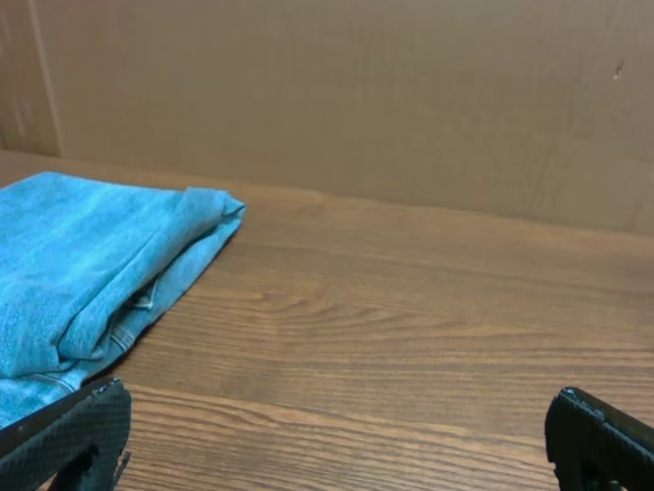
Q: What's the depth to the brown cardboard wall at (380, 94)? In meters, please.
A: About 0.560m.
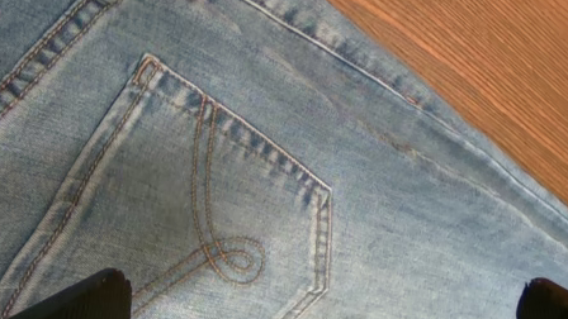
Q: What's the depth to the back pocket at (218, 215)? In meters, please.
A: About 0.234m.
